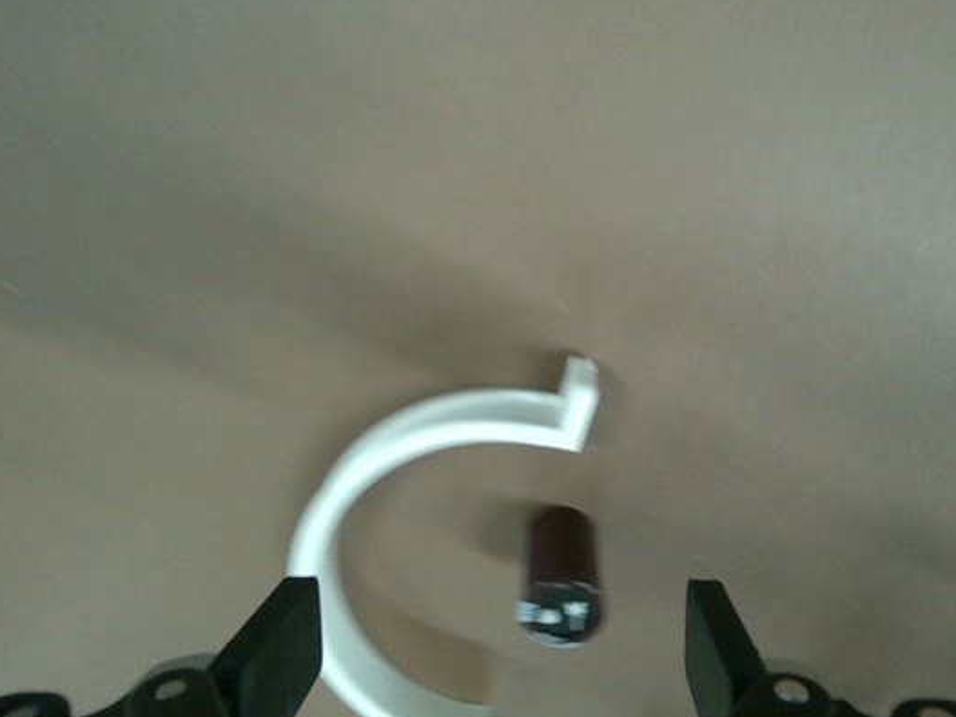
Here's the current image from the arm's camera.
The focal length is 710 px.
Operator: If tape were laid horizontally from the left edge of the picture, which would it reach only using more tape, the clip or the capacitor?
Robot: the capacitor
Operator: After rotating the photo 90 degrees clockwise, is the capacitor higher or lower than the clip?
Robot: lower
